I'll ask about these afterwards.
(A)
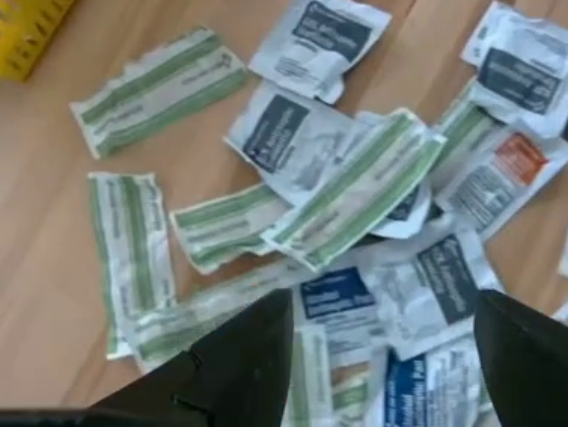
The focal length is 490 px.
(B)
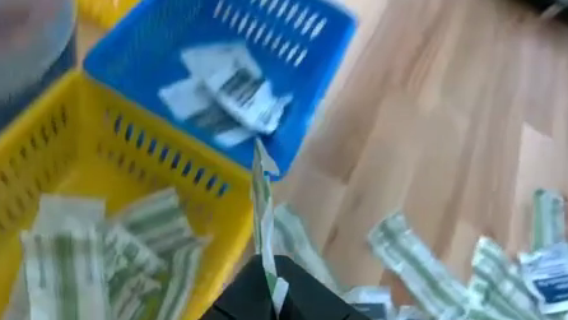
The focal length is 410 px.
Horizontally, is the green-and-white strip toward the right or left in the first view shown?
left

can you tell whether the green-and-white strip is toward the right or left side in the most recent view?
right

